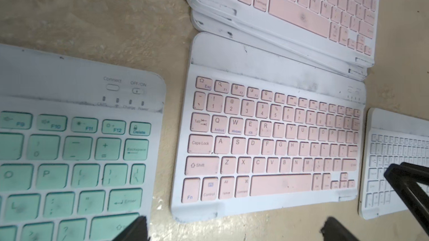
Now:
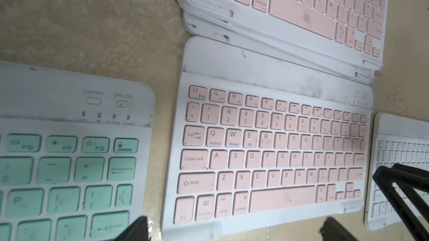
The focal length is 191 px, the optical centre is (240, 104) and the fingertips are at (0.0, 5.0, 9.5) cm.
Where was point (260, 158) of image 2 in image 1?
[260, 146]
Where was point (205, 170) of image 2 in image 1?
[210, 154]
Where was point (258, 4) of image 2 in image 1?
[259, 4]
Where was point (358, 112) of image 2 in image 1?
[351, 106]
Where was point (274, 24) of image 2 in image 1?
[273, 22]
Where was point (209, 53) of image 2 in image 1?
[214, 47]
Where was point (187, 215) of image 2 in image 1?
[194, 195]
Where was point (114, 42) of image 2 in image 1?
[131, 36]
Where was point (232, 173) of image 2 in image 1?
[235, 158]
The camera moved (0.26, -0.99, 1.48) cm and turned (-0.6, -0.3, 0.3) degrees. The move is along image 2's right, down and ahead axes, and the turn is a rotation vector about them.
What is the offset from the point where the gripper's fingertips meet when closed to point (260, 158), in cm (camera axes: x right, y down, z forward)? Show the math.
Match in image 1: (260, 146)
Lens distortion: small
Without the rotation = (260, 146) rotated by (0.6, 0.3, -0.3) degrees = (261, 144)
Parallax in y = 144 - 158 = -14 px
Pixels from centre = 144 - 104 = 40 px
Depth = (focal length * move down - pixels from centre * move ahead) / parallax = (191 * (-0.99) - 40 * 1.48) / (-14) = (-189.09 - 59.2) / (-14) = -248.29 / (-14) = 17.7 cm
Right of the camera ≈ 1.8 cm
Down from the camera ≈ 4.7 cm
From the fingertips = (right, down, depth) - fingertips = (1.8, 4.7, 17.7) - (0.0, 5.0, 9.5) = (1.8, -0.3, 8.2) cm
Is that point where the fingertips would close? no
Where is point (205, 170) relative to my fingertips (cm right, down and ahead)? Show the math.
Match in image 1: (210, 154)
Lens distortion: small
Without the rotation = (210, 154) rotated by (0.6, 0.3, -0.3) degrees = (211, 152)
Parallax in y = 152 - 170 = -18 px
Pixels from centre = 152 - 104 = 48 px
Depth = (focal length * move down - pixels from centre * move ahead) / parallax = (191 * (-0.99) - 48 * 1.48) / (-18) = (-189.09 - 71.04) / (-18) = -260.13 / (-18) = 14.5 cm
Right of the camera ≈ -2.7 cm
Down from the camera ≈ 4.7 cm
From the fingertips = (right, down, depth) - fingertips = (-2.7, 4.7, 14.5) - (0.0, 5.0, 9.5) = (-2.7, -0.3, 5.0) cm
Is that point where the fingertips would close? no
